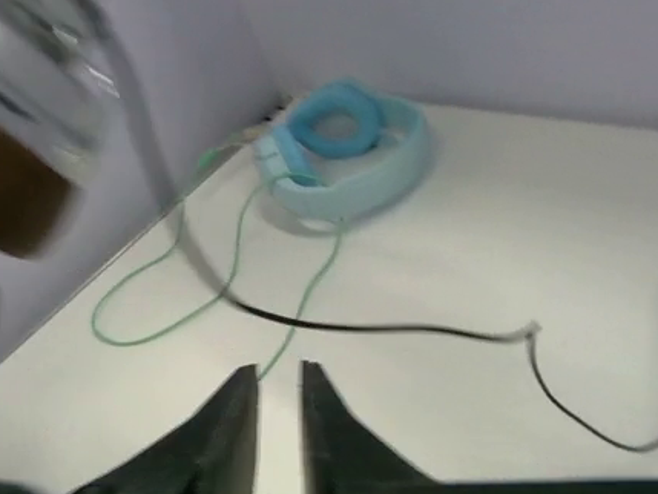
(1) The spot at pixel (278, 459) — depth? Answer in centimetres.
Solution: 47.5cm.
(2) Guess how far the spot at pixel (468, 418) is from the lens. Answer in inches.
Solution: 17.6in.
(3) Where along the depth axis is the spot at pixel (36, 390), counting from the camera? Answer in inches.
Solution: 25.3in.
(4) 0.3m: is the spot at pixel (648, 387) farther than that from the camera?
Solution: Yes.
